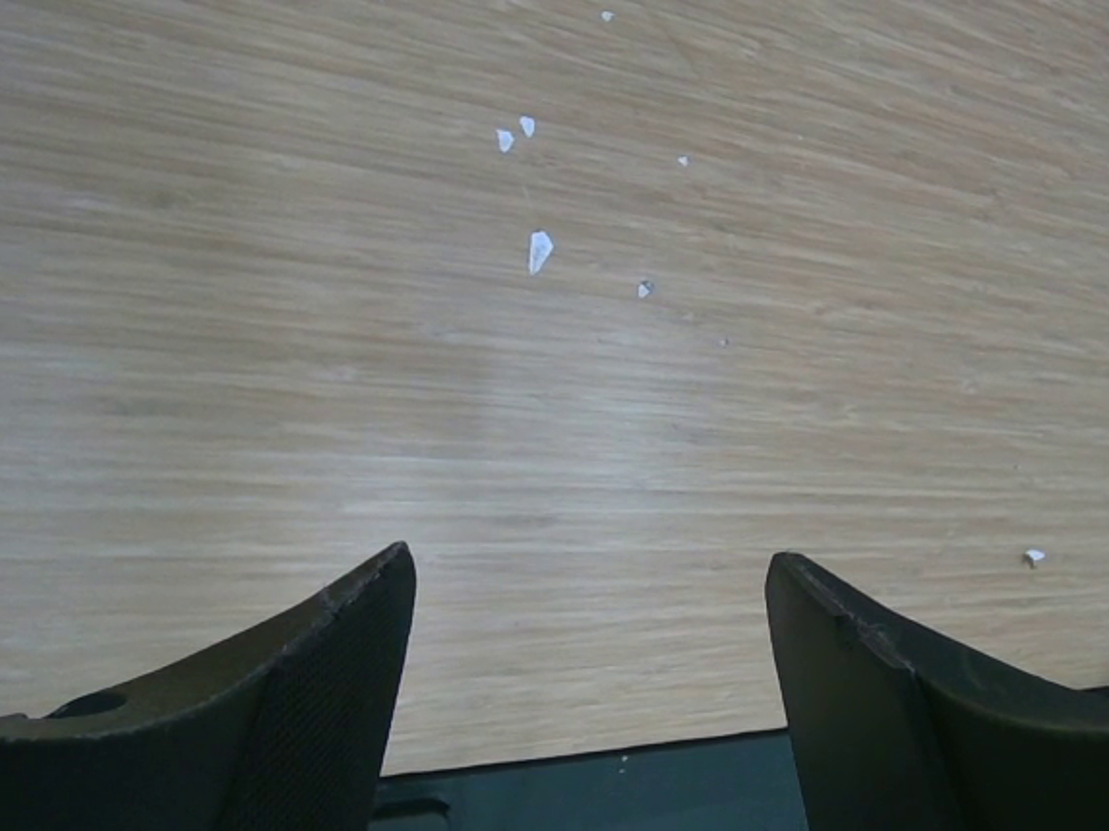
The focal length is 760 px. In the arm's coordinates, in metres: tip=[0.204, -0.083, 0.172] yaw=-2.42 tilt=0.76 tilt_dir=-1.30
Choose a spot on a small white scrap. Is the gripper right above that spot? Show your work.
Small white scrap: pixel (540, 243)
Going straight down, the gripper lands at: (442, 435)
Gap right in the image ~ 0.041 m
Gap up in the image ~ 0.072 m
Image right, in the arm's axes = (cos(yaw), sin(yaw)) = (cos(-2.42), sin(-2.42)) = (-0.751, -0.661)
Image up, in the arm's axes = (-sin(yaw), cos(yaw)) = (0.661, -0.751)
Move = gap right * image right + gap up * image up = 0.041 * (-0.751, -0.661) + 0.072 * (0.661, -0.751) = (0.017, -0.081) m
New position = tip + move = (0.204, -0.083) + (0.017, -0.081) = (0.221, -0.164) m
Length of the move = sqrt(0.017**2 + (-0.081)**2) = 0.083 m
Lined up (within 0.02 m)? 0.083 >= 0.02, so no
